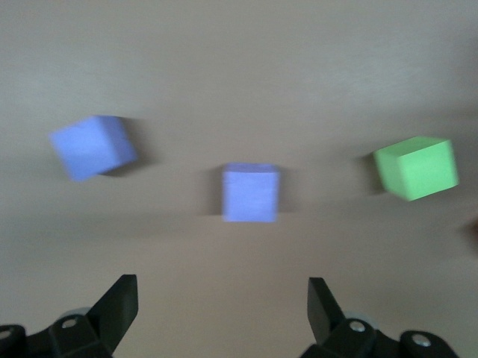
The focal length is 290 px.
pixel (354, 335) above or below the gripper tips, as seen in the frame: below
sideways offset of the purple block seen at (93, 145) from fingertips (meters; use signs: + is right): -0.157
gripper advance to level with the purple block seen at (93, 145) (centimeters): 17.0
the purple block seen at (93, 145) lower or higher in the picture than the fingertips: higher
